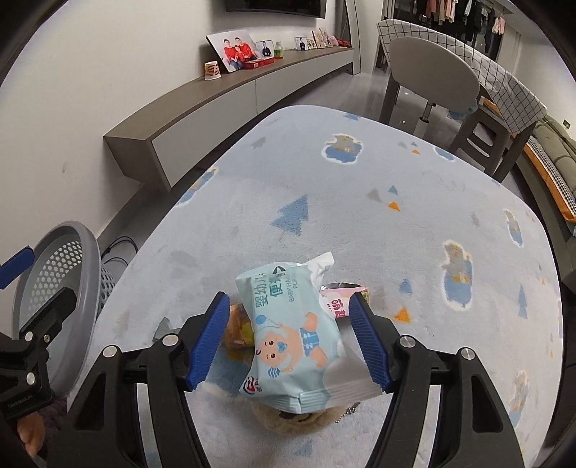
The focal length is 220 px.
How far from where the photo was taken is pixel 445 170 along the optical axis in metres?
0.302

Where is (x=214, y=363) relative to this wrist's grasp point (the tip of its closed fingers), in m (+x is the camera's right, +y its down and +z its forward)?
(-0.062, 0.059, 0.026)

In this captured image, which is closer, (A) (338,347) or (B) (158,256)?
(A) (338,347)

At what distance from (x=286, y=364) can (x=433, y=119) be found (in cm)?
245.0

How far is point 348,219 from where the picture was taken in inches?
9.22

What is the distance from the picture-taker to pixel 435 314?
0.177 m

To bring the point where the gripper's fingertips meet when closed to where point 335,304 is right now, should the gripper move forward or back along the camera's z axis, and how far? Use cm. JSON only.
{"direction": "forward", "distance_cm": 2.7}

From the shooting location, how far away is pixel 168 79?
0.623 metres

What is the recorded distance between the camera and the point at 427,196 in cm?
26.2

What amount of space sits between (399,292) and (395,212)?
0.103 meters

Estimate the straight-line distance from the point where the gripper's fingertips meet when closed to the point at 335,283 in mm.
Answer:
75

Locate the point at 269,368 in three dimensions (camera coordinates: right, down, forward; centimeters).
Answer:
(-0.9, 5.9, 9.6)

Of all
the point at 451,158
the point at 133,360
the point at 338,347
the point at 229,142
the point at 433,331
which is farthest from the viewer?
the point at 229,142

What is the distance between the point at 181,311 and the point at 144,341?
50 mm

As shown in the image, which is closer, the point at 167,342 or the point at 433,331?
the point at 167,342

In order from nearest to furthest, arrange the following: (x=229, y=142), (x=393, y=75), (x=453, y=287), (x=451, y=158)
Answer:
(x=453, y=287)
(x=451, y=158)
(x=393, y=75)
(x=229, y=142)

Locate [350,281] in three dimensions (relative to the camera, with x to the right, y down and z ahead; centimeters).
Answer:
(5.6, 3.2, 19.7)

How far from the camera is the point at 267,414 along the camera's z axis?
108mm

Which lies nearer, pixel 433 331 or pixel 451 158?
pixel 433 331

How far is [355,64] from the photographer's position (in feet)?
6.646

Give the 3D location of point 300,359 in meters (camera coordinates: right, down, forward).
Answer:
(0.005, 0.052, 0.093)

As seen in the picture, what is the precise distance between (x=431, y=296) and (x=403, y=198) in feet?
0.437

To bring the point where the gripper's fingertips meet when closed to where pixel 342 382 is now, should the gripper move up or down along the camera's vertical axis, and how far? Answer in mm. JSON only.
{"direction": "down", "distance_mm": 27}

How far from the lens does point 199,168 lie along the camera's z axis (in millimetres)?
940

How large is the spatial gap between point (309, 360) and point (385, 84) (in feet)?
10.298

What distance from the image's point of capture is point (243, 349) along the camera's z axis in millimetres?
163

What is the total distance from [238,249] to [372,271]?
0.131 m
